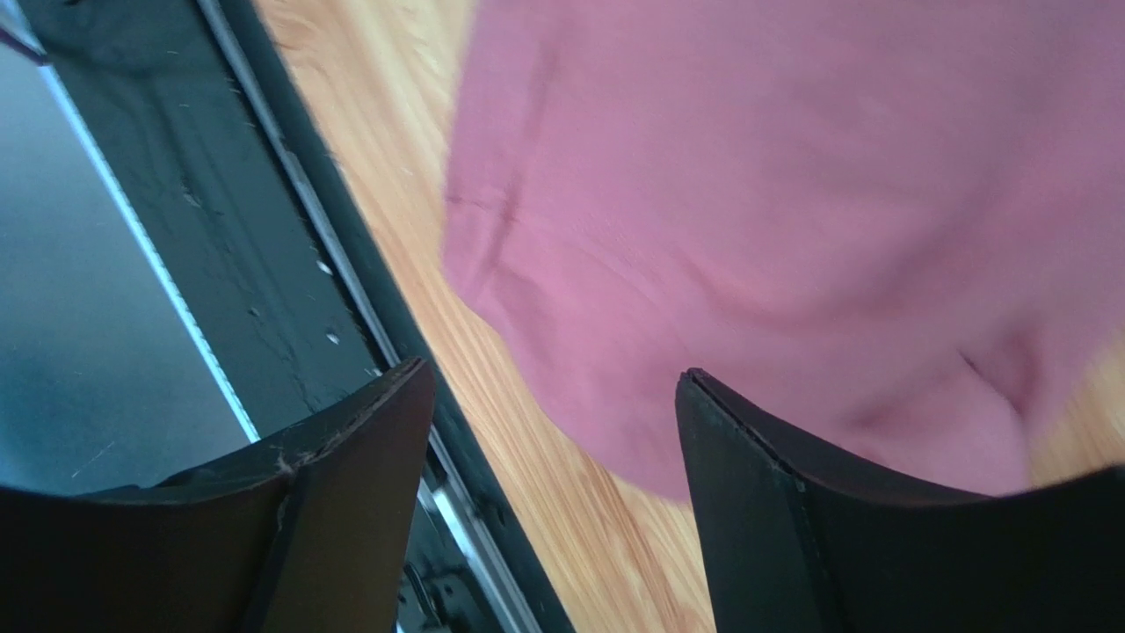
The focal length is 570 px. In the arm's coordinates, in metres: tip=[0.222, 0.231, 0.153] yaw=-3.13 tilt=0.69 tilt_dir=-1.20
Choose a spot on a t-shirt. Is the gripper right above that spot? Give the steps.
T-shirt: at (787, 192)
Where the gripper would land: (635, 281)
Offset right in the image ≈ 0.067 m
Offset up in the image ≈ 0.044 m
Image right, in the arm's axes = (cos(yaw), sin(yaw)) = (cos(-3.13), sin(-3.13)) = (-1.000, -0.012)
Image up, in the arm's axes = (-sin(yaw), cos(yaw)) = (0.012, -1.000)
Move = offset right × image right + offset up × image up = 0.067 × (-1.000, -0.012) + 0.044 × (0.012, -1.000) = (-0.066, -0.045) m
Target = tip + move = (0.222, 0.231) + (-0.066, -0.045) = (0.156, 0.186) m
Distance to move = √((-0.066)² + (-0.045)²) = 0.080 m
Lined up (within 0.02 m)? 0.080 ≥ 0.02, so no
